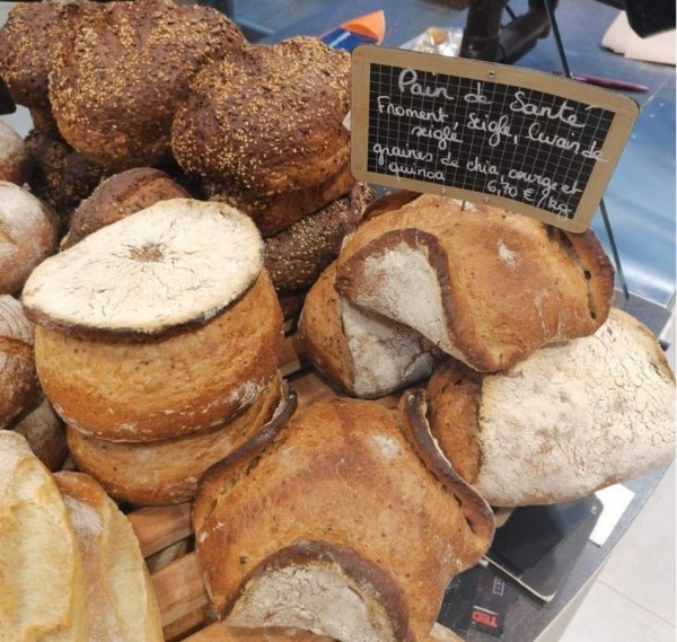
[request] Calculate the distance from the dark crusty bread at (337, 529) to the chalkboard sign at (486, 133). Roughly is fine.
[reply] Around 0.30 metres, point to point.
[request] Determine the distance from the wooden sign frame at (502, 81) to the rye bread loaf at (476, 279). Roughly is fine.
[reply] Around 0.14 metres, point to point.
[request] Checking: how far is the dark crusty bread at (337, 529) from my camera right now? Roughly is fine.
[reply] Approximately 0.71 metres.
